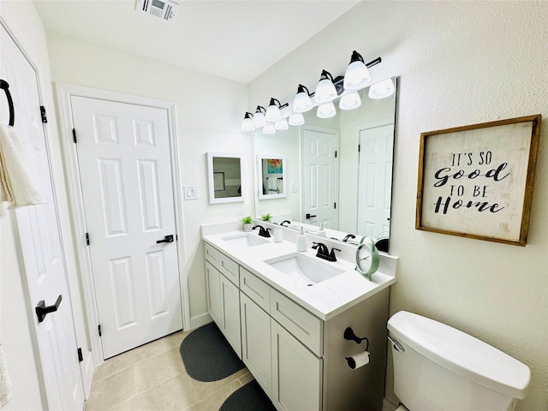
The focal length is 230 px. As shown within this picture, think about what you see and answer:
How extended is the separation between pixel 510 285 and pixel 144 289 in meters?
2.40

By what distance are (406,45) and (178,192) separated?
1.93 meters

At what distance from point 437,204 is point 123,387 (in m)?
2.33

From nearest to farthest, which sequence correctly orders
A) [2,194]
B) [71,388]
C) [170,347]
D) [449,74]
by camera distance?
[2,194]
[449,74]
[71,388]
[170,347]

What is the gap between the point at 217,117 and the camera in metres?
2.25

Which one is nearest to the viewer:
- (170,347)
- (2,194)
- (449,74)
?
(2,194)

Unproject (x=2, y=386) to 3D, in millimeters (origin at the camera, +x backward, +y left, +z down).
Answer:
(-527, 629, 420)

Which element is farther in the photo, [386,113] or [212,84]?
[212,84]

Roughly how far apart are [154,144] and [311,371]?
1969 millimetres

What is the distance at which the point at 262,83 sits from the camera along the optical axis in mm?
2205

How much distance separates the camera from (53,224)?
131cm

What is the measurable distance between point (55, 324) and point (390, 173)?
75.3 inches

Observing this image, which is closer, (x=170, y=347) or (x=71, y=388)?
(x=71, y=388)

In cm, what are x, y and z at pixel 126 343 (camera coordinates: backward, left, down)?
(-196, 127, 119)

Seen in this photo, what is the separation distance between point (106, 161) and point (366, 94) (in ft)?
6.30

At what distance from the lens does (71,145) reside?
1.63m

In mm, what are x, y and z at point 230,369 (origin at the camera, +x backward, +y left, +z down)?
(-1737, 331, 1255)

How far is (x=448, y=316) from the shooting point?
1.11m

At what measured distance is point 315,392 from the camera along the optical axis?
1.06 metres

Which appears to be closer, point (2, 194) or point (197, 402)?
point (2, 194)

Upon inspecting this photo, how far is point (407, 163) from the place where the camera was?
3.99 ft

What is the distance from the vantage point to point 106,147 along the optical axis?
1.75m

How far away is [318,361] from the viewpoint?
3.34ft
